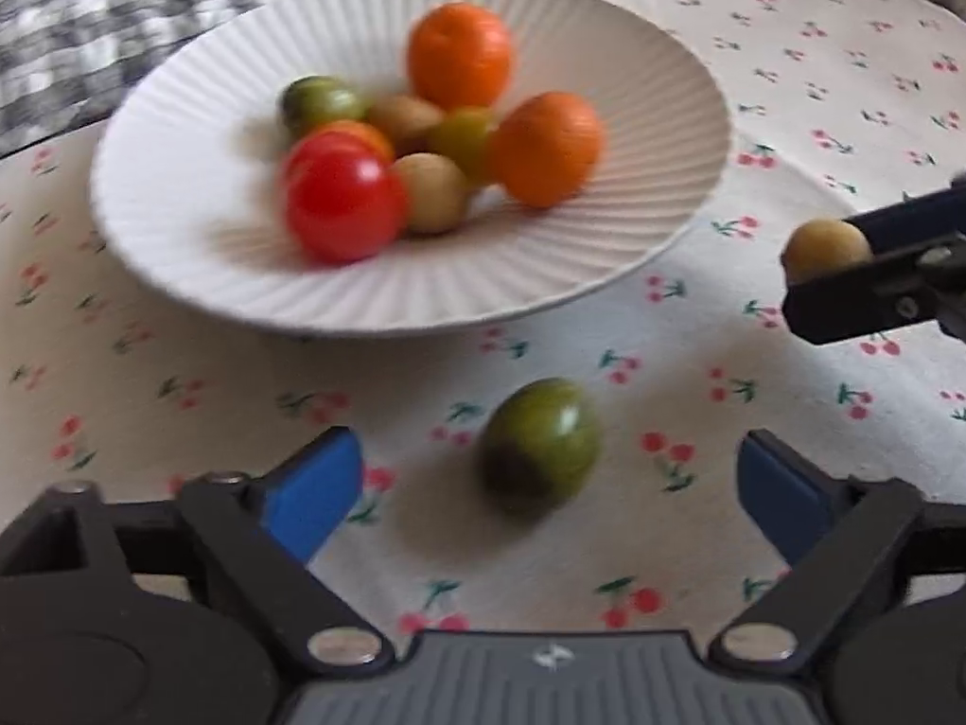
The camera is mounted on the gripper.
> Tell me how far into the scene the green fruit at pixel [541, 441] sits, measured from the camera.
approximately 157mm
> Width of the red tomato at pixel [347, 203] please.
approximately 33mm
> Please check if the green fruit at pixel [541, 441]'s width goes beyond 50mm. Return a boolean.
false
> Say the depth of the red tomato at pixel [347, 203].
approximately 186mm
> Tell me: the white ribbed plate at pixel [189, 155] or the grey checked quilt at pixel [0, 31], which is nearer the camera?
the white ribbed plate
